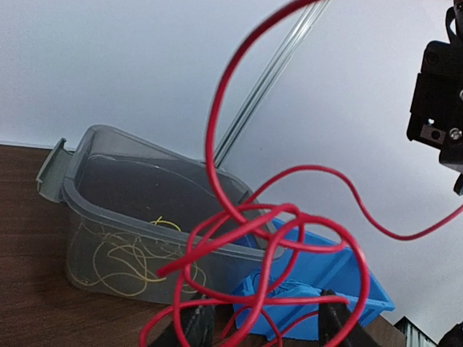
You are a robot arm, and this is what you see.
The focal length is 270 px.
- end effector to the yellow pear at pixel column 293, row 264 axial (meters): Not in this picture.
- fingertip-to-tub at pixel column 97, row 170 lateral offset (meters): left 0.22
